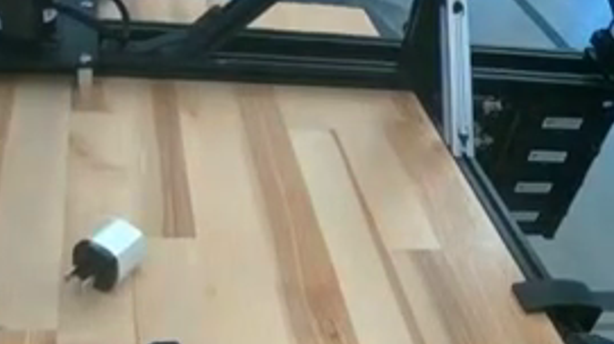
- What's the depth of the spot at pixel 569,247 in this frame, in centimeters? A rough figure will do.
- Somewhere near 196 centimeters.
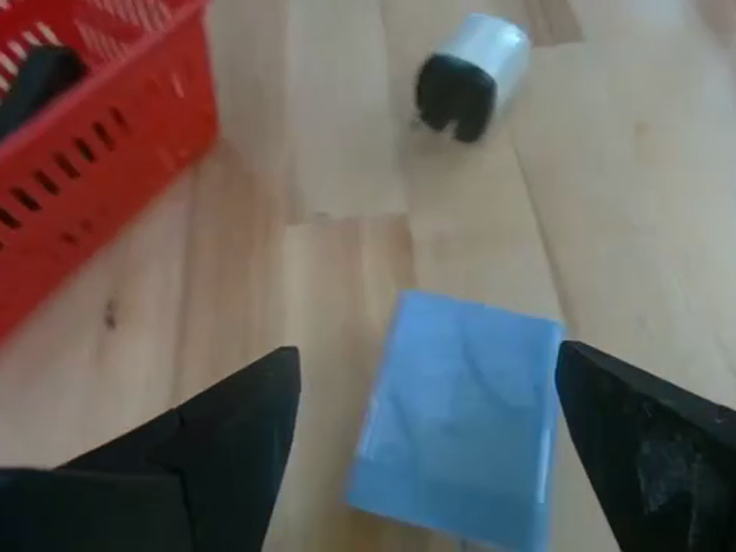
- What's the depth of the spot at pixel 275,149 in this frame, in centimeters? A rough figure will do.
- Somewhere near 20 centimeters.
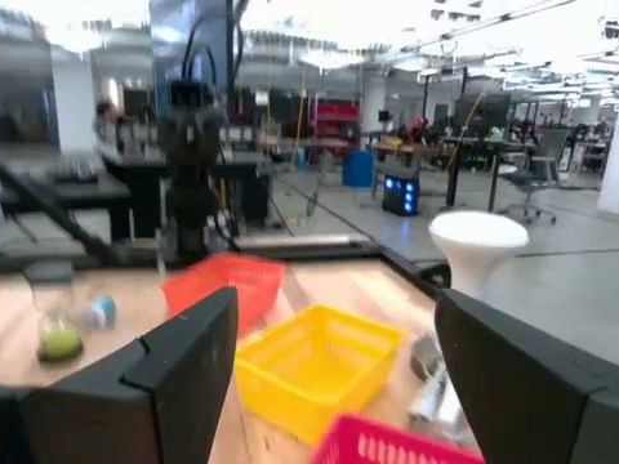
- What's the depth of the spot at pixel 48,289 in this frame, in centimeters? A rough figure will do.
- Somewhere near 42 centimeters.
